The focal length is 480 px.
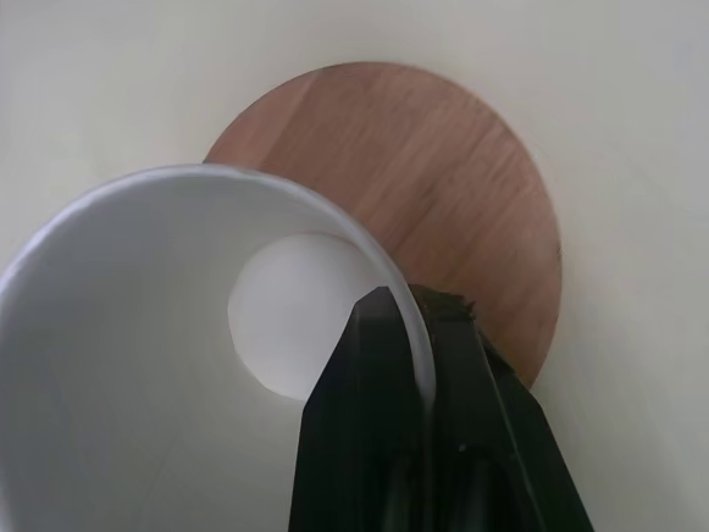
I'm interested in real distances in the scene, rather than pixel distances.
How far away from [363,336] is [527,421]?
2.5 cm

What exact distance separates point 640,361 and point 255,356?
0.112 meters

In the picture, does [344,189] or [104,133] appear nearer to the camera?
[344,189]

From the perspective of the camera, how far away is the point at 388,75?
0.160 metres

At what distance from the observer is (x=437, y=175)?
0.153 m

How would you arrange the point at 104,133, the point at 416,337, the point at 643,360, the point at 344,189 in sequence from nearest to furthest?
the point at 416,337, the point at 643,360, the point at 344,189, the point at 104,133

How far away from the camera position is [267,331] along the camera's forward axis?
0.480ft

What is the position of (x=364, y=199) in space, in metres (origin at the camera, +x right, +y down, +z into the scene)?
(0.003, -0.022, 0.162)

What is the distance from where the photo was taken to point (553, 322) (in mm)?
141

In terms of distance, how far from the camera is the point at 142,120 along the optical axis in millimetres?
216

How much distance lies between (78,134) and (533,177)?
212 mm

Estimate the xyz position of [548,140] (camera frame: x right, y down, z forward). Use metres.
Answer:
(0.060, -0.039, 0.148)

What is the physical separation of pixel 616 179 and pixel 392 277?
0.316 feet

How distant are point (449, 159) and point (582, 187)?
41mm

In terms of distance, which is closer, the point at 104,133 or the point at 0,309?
the point at 0,309

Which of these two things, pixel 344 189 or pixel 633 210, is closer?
pixel 633 210

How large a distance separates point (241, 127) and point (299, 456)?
151mm

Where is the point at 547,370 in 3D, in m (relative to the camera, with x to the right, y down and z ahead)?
(0.059, 0.032, 0.146)

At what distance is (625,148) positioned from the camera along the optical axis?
0.139m

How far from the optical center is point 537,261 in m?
0.141

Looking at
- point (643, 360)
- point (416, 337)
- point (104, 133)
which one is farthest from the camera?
point (104, 133)

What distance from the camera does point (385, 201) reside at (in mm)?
160

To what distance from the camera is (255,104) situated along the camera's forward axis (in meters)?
0.182
